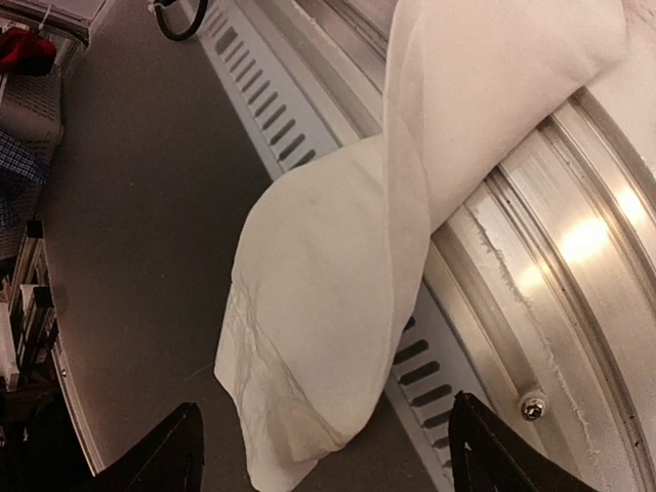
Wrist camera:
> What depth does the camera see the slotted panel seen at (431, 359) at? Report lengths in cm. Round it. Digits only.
13
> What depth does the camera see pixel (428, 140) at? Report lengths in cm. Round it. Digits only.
11
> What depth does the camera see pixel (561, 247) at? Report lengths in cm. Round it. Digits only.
11
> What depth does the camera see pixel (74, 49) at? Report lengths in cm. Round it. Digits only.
40
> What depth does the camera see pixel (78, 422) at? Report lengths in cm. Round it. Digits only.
33
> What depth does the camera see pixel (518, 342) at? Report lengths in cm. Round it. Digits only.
11
